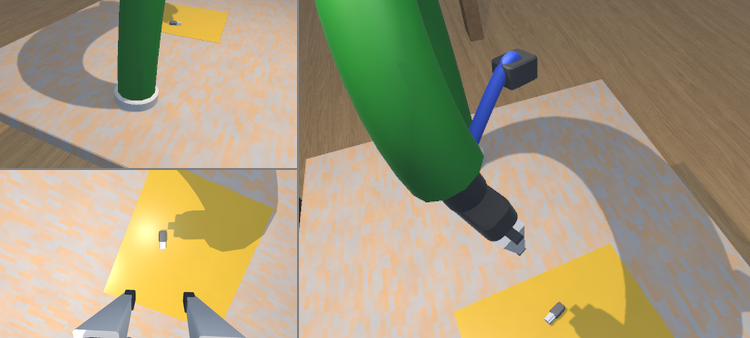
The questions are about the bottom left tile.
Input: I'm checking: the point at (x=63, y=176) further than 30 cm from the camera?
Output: Yes.
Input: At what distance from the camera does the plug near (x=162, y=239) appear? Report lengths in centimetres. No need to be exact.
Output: About 41 cm.
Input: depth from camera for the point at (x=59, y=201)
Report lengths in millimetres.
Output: About 402 mm.
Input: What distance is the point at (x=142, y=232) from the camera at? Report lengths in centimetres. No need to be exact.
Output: About 42 cm.
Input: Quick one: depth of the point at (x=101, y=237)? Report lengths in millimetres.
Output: About 415 mm.
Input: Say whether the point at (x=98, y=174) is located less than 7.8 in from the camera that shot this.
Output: No.
